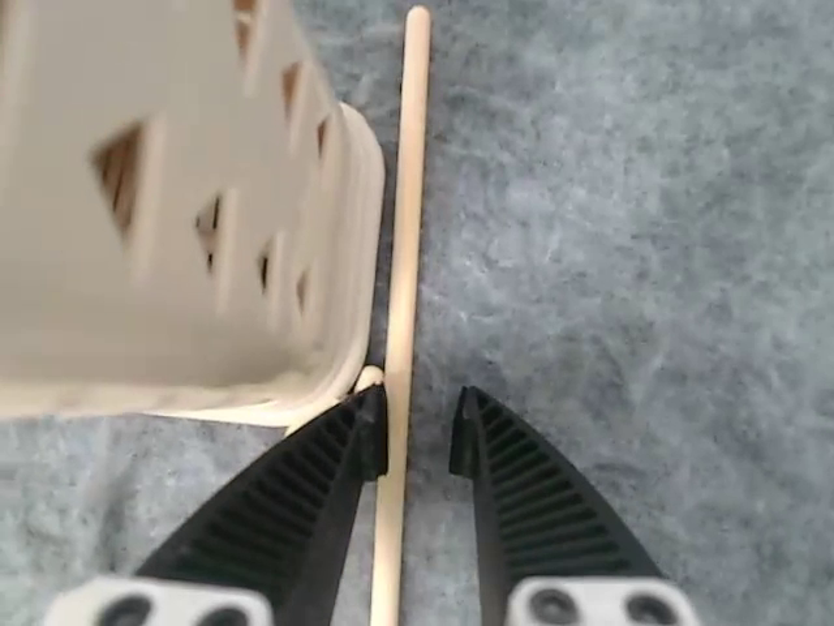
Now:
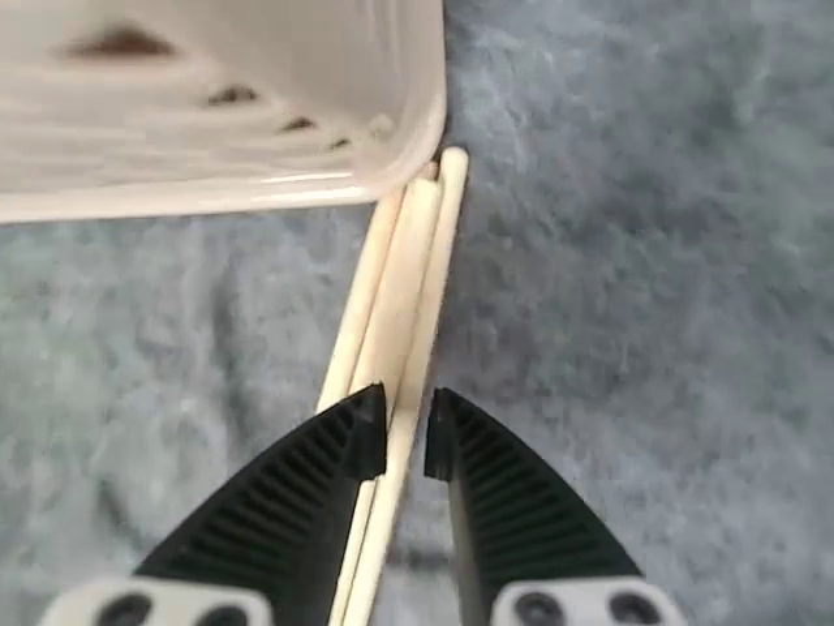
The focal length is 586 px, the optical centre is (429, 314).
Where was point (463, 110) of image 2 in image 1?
[385, 350]
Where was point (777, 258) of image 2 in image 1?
[664, 542]
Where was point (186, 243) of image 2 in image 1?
[96, 432]
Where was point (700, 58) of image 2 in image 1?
[601, 340]
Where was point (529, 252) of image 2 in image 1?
[430, 495]
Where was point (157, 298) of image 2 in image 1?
[52, 483]
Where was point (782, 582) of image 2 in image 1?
out of view
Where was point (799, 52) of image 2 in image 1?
[690, 350]
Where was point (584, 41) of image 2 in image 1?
[500, 308]
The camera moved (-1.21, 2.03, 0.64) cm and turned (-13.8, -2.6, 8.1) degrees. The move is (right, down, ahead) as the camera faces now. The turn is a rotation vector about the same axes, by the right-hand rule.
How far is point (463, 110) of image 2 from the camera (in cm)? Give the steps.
In image 1: (385, 350)
Lens distortion: small
Corrected for the turn = (385, 350) rotated by (13.8, 2.6, -8.1) degrees = (407, 212)
Parallax in y = 212 − 110 = 102 px
Pixels from centre = 212 − 314 = -102 px
Depth = (focal length × move down − pixels from centre × move ahead) ÷ parallax = (586 × 2.03 − (-102) × 0.64) ÷ 102 = (1189.58 − (-65.28)) ÷ 102 = 1254.86 ÷ 102 = 12.3 cm
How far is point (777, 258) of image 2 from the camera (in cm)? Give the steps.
In image 1: (664, 542)
Lens distortion: small
Corrected for the turn = (664, 542) rotated by (13.8, 2.6, -8.1) degrees = (701, 359)
Parallax in y = 359 − 258 = 101 px
Pixels from centre = 359 − 314 = 45 px
Depth = (focal length × move down − pixels from centre × move ahead) ÷ parallax = (586 × 2.03 − 45 × 0.64) ÷ 101 = (1189.58 − 28.8) ÷ 101 = 1160.78 ÷ 101 = 11.5 cm
